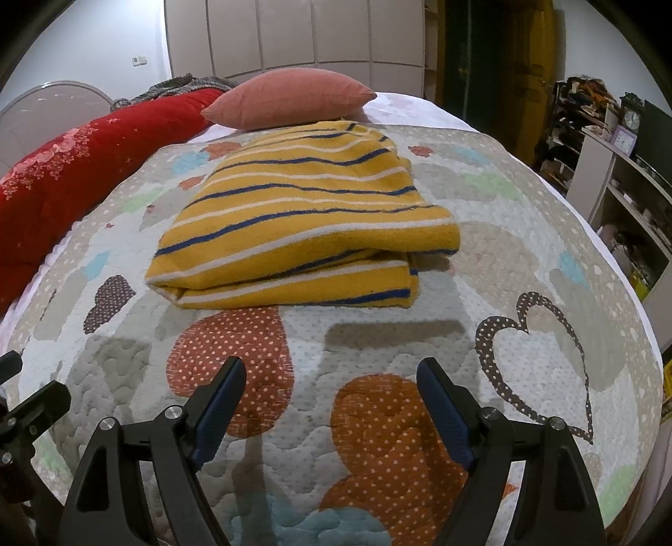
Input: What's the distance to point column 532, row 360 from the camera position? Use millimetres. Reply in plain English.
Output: Point column 532, row 360 is at a depth of 130 mm.
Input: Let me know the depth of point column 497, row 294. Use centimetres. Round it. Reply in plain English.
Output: The distance from the camera to point column 497, row 294 is 17 cm.
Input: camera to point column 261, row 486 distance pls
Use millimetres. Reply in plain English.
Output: Seen from the camera, point column 261, row 486 lies at a depth of 97 mm.
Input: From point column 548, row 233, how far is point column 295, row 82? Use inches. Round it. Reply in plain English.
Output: Measured in 3D, the distance from point column 548, row 233 to point column 295, row 82 is 23 in.
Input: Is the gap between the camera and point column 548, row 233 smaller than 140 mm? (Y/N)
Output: N
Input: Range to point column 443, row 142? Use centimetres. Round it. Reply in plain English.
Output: Point column 443, row 142 lies at roughly 41 cm from the camera.
